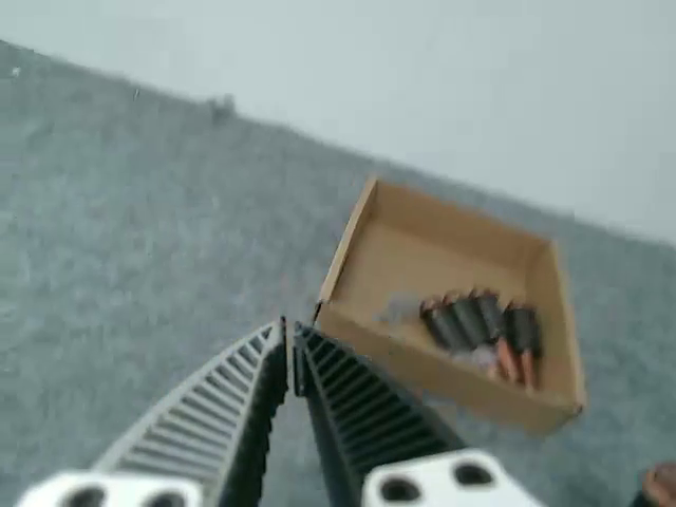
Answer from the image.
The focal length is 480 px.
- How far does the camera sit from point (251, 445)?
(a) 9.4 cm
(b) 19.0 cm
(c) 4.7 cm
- a
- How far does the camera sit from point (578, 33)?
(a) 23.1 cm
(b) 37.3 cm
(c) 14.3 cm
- b
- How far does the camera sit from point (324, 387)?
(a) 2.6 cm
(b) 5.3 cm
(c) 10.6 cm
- c
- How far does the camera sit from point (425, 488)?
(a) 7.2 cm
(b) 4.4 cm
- a
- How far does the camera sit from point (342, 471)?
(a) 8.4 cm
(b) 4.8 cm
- a
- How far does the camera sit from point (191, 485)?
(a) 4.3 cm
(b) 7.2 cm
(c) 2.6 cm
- b
